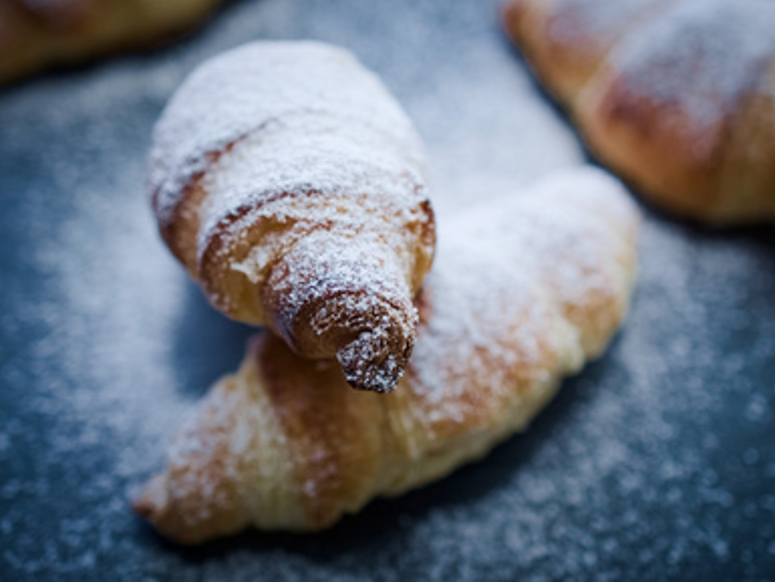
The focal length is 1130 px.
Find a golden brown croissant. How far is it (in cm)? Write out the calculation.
Location: (449, 387)
Opposite edges: (164, 532), (635, 230)
Span in pixels = √((635 − 164)² + (532 − 230)²) = 560 px
Physical span ≈ 12.0 cm
Distance from the camera = focal length × physical span / span in pixels = 1130 × 12.0 / 560 = 24.2 cm
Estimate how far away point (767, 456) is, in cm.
26.2
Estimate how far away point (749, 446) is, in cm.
26.3
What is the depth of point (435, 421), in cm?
23.7
